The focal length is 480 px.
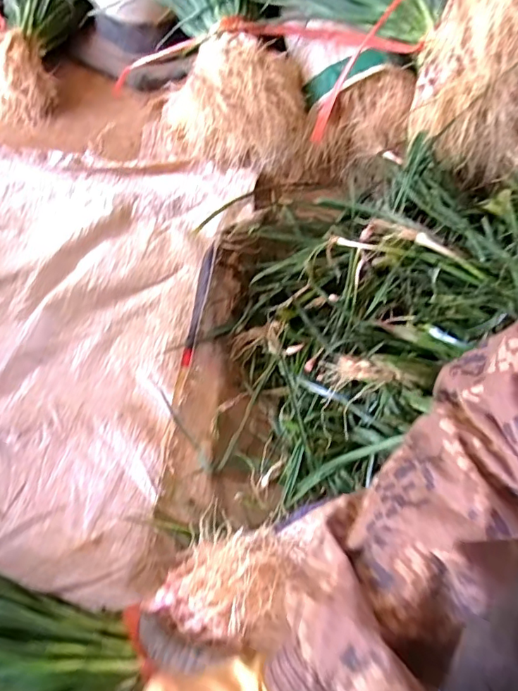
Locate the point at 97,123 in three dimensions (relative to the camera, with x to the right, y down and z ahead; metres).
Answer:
(-0.306, -0.420, 0.888)

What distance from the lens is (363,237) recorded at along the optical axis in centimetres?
62.6

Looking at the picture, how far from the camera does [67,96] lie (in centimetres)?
85.3

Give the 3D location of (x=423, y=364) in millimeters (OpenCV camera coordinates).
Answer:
(187, 21, 561)

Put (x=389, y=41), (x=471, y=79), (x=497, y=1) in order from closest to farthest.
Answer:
(x=497, y=1), (x=471, y=79), (x=389, y=41)

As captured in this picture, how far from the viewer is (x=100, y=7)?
84.5cm

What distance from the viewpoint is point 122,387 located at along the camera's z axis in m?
0.644

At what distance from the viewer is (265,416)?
64.7 cm

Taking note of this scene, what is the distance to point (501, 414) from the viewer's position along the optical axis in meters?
0.277

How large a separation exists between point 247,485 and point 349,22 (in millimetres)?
664

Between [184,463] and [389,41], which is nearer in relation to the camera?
[184,463]

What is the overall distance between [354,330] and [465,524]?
14.64 inches

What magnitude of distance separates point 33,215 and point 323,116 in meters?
0.474

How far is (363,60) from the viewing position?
2.257 feet

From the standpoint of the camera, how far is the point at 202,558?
0.515 metres

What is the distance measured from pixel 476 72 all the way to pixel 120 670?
29.46 inches

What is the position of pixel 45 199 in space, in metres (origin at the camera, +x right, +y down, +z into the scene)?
(-0.347, -0.236, 0.758)

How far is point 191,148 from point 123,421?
50.2 cm

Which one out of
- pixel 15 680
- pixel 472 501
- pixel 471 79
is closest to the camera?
pixel 472 501

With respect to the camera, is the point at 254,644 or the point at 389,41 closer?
the point at 254,644

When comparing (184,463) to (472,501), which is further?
(184,463)

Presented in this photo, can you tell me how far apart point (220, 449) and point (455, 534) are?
0.384 meters

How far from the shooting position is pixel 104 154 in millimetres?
814
